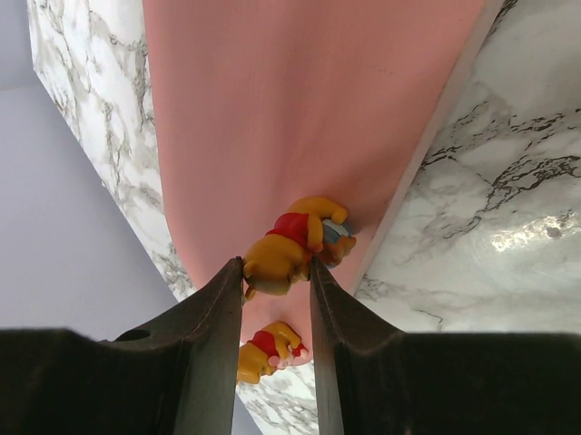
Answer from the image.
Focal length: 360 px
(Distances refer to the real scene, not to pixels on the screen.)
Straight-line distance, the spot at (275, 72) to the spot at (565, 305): 15.6 centimeters.
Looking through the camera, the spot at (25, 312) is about 43.9 centimeters away.
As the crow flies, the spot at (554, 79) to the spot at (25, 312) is 55.4 centimeters.
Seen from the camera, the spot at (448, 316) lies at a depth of 18.7 centimeters.
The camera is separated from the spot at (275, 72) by 15.6 centimeters.
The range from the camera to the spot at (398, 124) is 12.7 centimeters.
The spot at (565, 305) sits 14.3 centimeters from the camera.
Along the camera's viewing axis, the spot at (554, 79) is 11.4 centimeters out.
